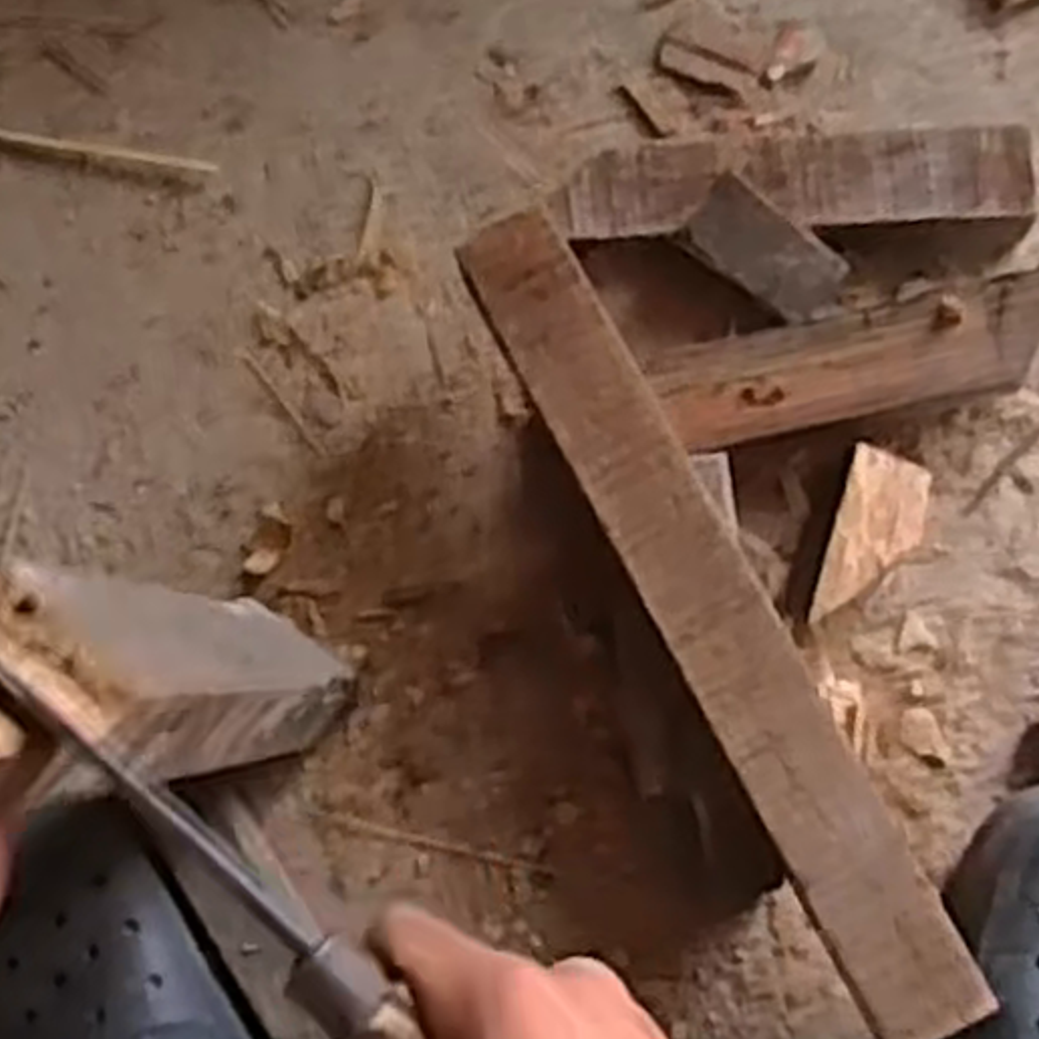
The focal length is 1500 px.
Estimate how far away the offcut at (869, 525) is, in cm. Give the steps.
Edges: (866, 443), (810, 629)
Real span ~ 9.6 cm
Span in pixels = sqrt((866 - 810)**2 + (629 - 443)**2) = 194 px
Distance = focal length * real span / span in pixels = 1500 * 9.6 / 194 = 74.2 cm
